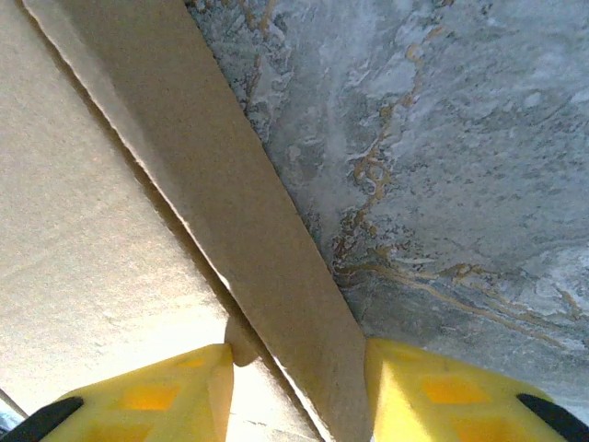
How far away from the viewer does the paper box at (84,239) sit? 9.5 centimeters
I'd like the distance from the camera to point (464,214). 9.1 centimeters
What depth does the camera see the grey marbled table at (460,166) at? 8.6 centimeters
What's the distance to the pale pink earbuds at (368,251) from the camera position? can't see any pale pink earbuds
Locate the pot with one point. can't see any pot
What is the Euclidean distance between point (532,228) and point (481,179)? 1.8 centimeters
